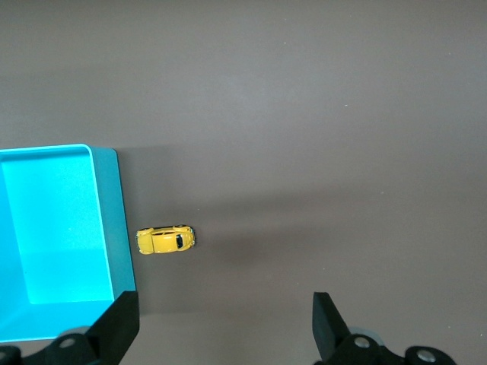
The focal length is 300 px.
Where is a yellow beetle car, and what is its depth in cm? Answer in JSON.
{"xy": [157, 239], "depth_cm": 53.7}
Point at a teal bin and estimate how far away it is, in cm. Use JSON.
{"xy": [66, 261], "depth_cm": 58.2}
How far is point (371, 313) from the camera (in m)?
0.582
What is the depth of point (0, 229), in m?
0.544
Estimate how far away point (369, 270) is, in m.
0.568
